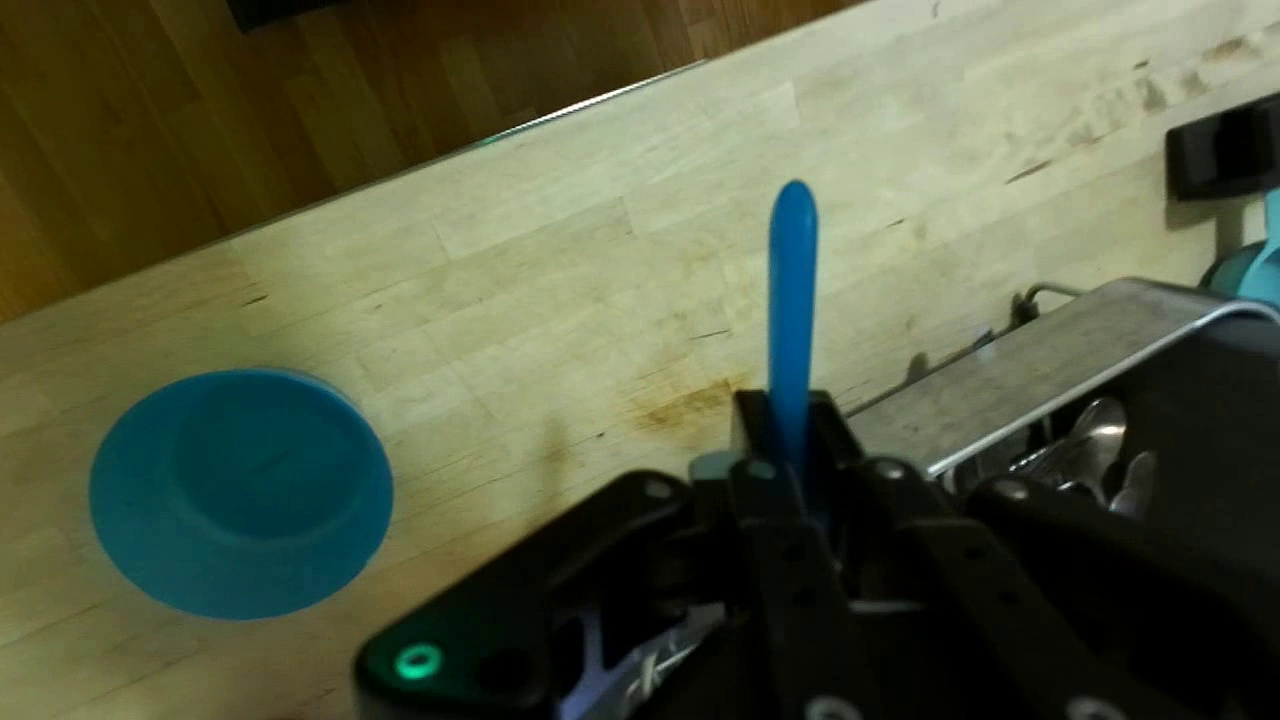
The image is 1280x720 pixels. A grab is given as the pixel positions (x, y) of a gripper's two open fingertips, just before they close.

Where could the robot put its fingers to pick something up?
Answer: [[335, 501], [403, 527]]

